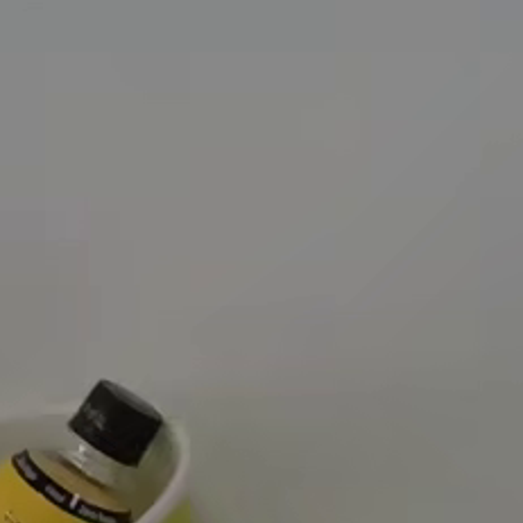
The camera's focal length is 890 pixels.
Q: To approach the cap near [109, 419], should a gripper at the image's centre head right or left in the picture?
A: left
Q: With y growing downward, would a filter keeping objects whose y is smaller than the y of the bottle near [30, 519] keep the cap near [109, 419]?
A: yes
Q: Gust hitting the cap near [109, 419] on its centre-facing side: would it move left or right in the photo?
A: left
